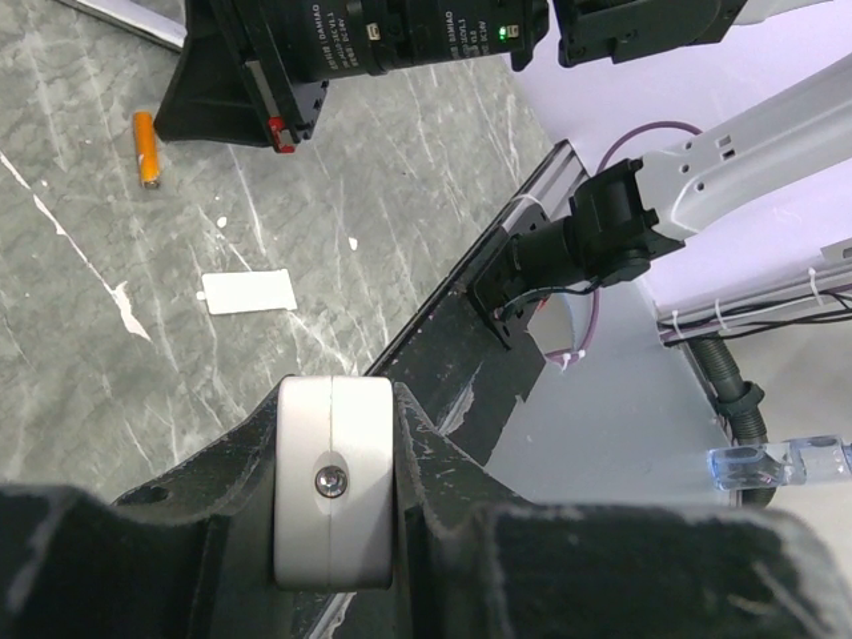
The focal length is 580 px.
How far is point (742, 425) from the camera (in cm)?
86.9
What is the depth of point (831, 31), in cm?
56.3
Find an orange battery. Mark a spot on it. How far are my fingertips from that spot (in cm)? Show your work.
Where the fingertips would meet: pixel (350, 390), depth ≈ 14.9 cm
Orange battery: pixel (141, 120), depth ≈ 32.0 cm
Forward = object depth − fingertip depth = 32.0 − 14.9 = 17.1 cm
Right of the fingertips ≈ -12.4 cm
Down from the fingertips ≈ -13.1 cm
Distance = √(forward² + right² + down²) = √(17.1² + (-12.4)² + (-13.1)²) = 24.9 cm
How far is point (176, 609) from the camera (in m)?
0.058
